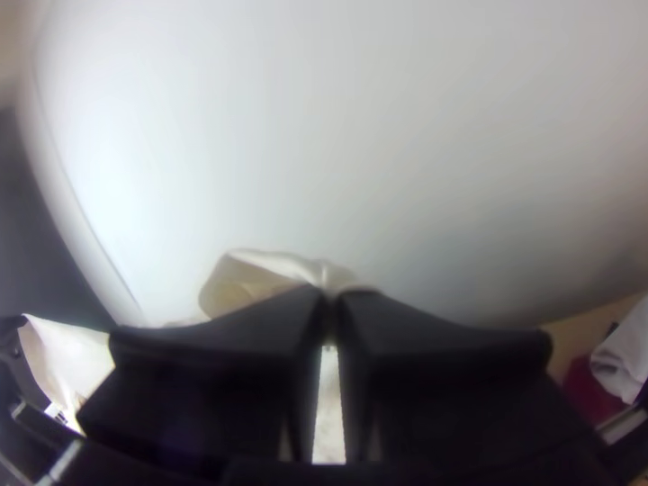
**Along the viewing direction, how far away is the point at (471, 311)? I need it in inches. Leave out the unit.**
20.7

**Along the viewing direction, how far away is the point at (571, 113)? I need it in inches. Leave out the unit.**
11.8

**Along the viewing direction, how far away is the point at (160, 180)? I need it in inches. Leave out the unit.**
25.3

